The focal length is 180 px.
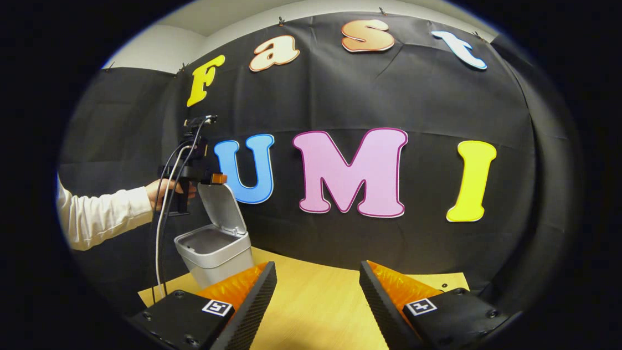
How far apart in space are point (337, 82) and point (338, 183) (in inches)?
15.12

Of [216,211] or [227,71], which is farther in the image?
[227,71]

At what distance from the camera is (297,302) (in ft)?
1.483

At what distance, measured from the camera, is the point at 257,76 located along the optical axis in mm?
638

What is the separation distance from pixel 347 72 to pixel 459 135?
1.389 feet

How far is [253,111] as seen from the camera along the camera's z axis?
662 millimetres

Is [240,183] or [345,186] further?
[240,183]

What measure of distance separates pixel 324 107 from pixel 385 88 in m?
0.209

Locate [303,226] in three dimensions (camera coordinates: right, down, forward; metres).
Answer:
(-0.031, 0.226, 0.657)

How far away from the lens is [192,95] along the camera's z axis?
2.652 ft

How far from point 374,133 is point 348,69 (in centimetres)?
27.3

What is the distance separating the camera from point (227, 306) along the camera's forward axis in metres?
0.059

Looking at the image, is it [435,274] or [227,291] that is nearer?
[227,291]

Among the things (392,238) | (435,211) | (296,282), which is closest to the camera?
(435,211)

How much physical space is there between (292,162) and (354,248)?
42.2cm

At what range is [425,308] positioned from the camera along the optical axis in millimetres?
48

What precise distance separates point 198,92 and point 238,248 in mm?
987

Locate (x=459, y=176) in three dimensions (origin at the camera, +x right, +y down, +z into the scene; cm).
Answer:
(43.9, -0.8, 39.0)

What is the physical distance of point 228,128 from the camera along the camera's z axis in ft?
2.352

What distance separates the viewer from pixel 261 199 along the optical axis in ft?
2.297

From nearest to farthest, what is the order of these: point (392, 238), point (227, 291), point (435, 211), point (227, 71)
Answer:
point (227, 291), point (435, 211), point (392, 238), point (227, 71)

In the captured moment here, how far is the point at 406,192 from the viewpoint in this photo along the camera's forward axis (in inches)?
18.58

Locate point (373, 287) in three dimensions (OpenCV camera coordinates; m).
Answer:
(0.042, 0.085, 0.091)
